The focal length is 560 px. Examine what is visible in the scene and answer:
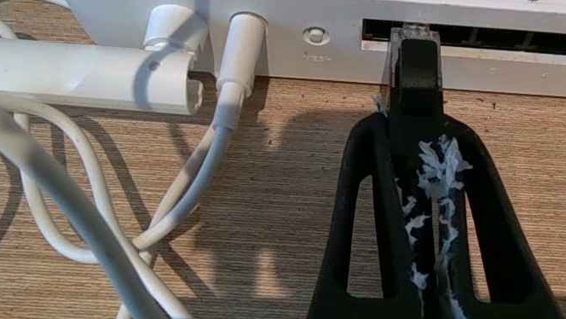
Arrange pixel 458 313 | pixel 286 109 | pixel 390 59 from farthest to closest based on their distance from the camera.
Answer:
pixel 286 109 > pixel 390 59 > pixel 458 313

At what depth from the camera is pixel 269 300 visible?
0.419 ft

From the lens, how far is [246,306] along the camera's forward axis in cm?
12.8

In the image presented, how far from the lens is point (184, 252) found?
0.443 ft

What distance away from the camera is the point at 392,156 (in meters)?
0.10

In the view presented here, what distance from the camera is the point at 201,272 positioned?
0.434ft

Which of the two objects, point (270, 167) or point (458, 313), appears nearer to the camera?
point (458, 313)

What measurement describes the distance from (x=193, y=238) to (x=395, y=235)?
62 mm

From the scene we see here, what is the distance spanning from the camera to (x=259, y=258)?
5.21 inches

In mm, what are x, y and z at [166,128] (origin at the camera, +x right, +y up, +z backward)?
(-30, 8, -151)

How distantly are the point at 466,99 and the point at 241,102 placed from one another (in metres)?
0.06

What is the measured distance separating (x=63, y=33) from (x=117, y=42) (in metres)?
0.03

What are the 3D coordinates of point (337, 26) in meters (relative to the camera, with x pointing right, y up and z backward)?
(0.013, 0.031, -0.130)

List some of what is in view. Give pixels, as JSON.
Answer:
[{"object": "ethernet cable", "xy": [416, 71]}]

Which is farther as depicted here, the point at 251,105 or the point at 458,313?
the point at 251,105

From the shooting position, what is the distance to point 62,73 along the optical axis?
129 millimetres

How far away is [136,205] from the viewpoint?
0.14 m

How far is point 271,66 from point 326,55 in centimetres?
1.6
